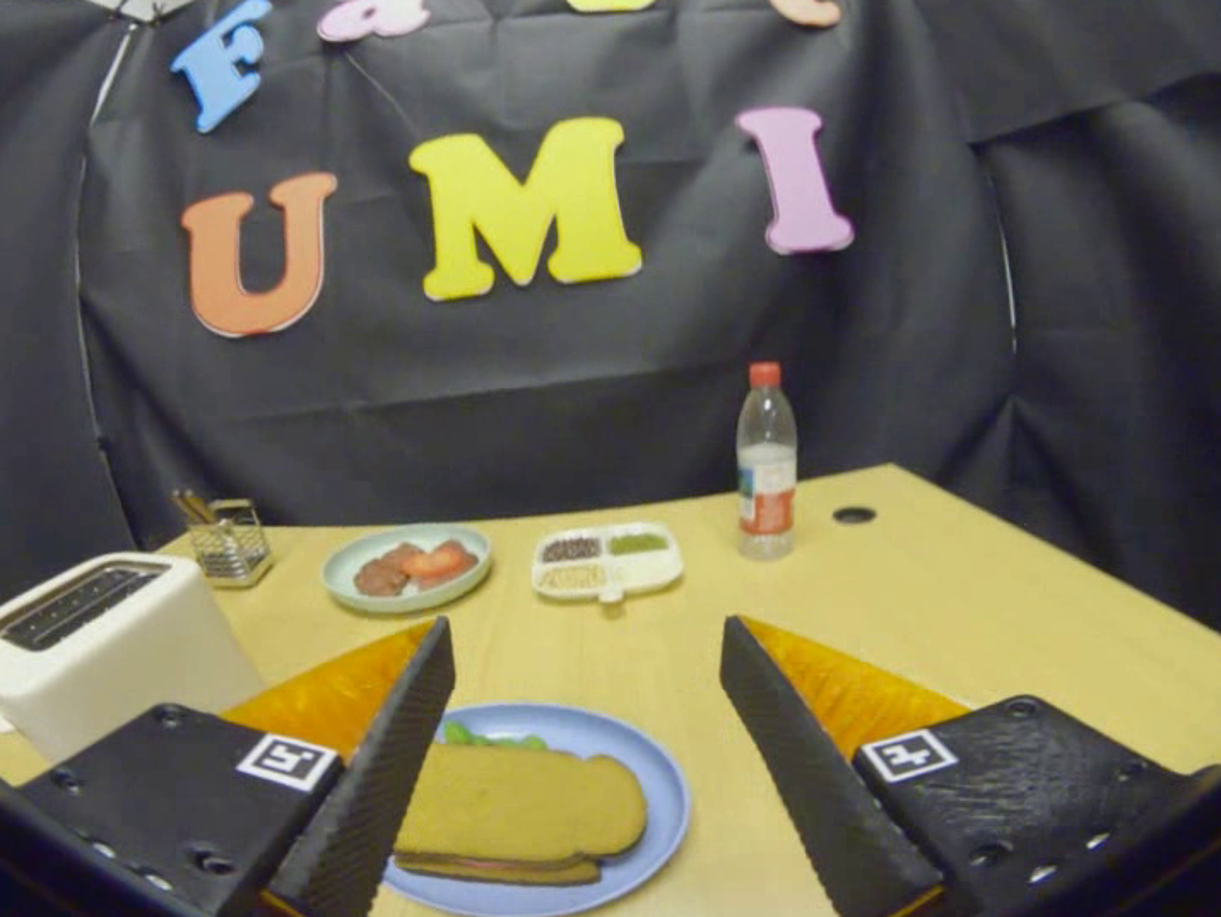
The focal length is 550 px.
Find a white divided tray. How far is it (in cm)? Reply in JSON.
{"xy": [607, 558], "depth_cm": 58.5}
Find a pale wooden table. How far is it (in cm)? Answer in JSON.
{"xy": [961, 615], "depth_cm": 35.7}
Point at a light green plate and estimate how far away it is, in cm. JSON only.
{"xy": [407, 567], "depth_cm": 57.5}
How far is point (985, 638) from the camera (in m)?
0.313
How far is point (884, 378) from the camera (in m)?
0.902
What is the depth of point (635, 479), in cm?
89.6
